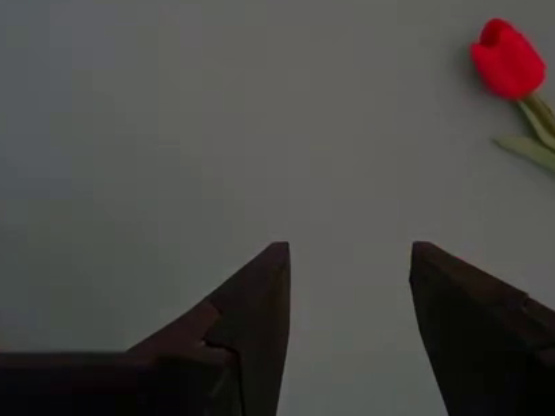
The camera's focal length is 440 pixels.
The estimate for the length of the red tulip @ (509, 65) is 44 mm.
The camera sees the red tulip @ (509, 65) at a depth of 249 mm.
